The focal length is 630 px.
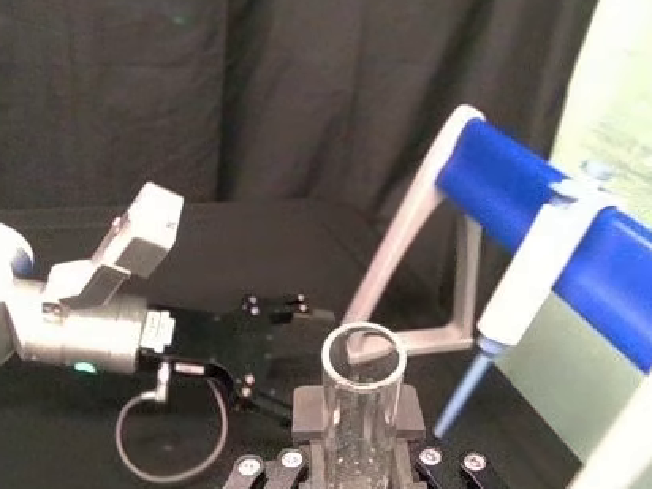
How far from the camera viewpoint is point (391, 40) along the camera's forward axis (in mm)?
829

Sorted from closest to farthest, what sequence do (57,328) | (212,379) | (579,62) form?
(57,328)
(212,379)
(579,62)

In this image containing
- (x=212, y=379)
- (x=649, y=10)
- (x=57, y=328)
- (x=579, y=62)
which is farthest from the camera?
(x=579, y=62)

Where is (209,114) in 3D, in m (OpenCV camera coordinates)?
(-0.154, -0.172, 0.811)

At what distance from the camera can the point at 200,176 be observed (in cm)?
86.0

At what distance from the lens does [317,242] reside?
0.851m

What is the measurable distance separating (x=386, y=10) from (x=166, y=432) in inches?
22.90

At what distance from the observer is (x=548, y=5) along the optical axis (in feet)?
2.664

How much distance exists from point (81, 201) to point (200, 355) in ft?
1.506

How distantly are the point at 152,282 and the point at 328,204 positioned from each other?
1.060 ft

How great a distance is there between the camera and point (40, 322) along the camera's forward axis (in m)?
0.420

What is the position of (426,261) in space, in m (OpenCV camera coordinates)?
(0.162, 0.027, 1.021)

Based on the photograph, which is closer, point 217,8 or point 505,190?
point 505,190

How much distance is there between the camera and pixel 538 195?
458mm

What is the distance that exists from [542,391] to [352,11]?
67.1 centimetres

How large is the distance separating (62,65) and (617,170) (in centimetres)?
73.5

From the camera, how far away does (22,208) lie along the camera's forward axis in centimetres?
80.2

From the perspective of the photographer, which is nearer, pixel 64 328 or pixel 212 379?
pixel 64 328

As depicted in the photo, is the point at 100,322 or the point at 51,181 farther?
the point at 51,181

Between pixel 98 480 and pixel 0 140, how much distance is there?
0.475m

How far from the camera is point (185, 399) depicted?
1.843 ft

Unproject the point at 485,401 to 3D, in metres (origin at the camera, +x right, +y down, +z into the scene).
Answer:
(0.158, 0.156, 0.634)

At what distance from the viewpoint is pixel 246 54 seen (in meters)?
0.800
